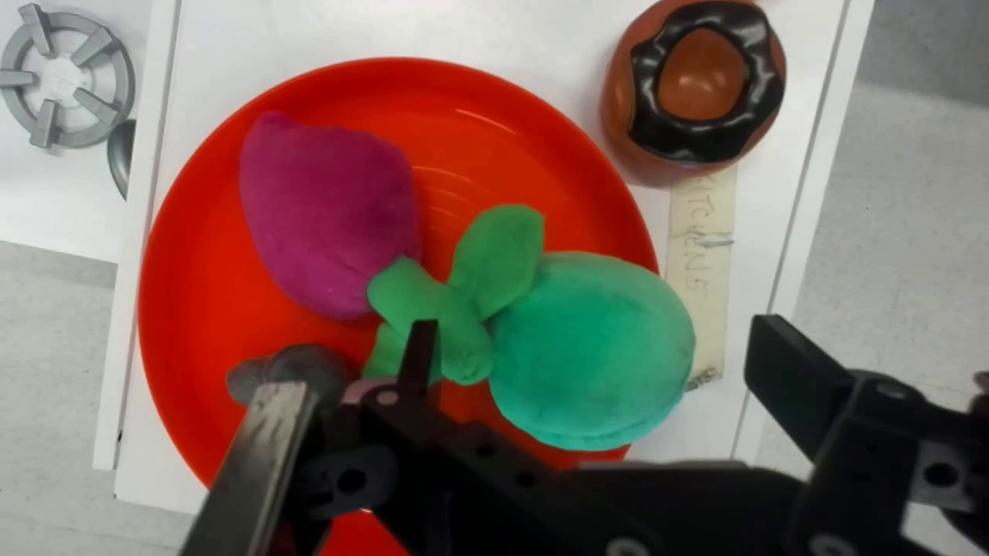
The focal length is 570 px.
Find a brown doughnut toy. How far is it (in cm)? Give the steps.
Position in the image: (700, 81)
Edge pixels: (603, 91), (783, 91)
Apparent size = 783 - 603 = 180 px
True size ≈ 5.8 cm
Depth = focal length * true size / apparent size = 570 * 5.8 / 180 = 18.4 cm
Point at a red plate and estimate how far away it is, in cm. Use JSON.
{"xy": [185, 232], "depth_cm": 20.4}
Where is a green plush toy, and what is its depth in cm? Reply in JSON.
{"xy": [592, 355], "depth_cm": 15.9}
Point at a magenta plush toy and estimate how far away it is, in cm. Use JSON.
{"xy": [327, 216], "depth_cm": 17.3}
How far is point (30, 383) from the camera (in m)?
1.087
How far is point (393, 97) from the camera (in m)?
0.207
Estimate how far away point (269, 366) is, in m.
0.185
